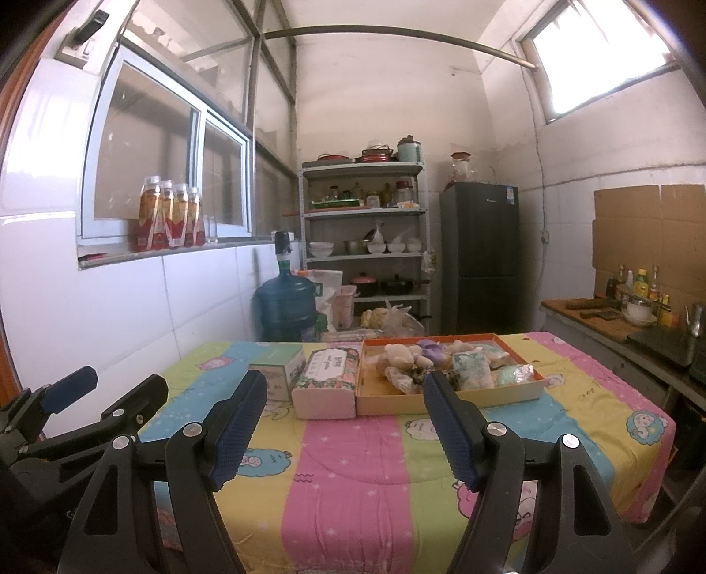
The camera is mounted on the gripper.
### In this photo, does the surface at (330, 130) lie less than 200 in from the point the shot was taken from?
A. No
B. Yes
B

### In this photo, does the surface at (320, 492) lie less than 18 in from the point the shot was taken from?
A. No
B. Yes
B

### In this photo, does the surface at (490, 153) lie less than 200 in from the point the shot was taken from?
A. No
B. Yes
B

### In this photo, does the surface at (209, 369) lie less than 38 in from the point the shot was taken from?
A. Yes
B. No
A

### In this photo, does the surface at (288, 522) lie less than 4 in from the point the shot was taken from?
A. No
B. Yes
A

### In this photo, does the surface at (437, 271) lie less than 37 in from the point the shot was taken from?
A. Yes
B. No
B

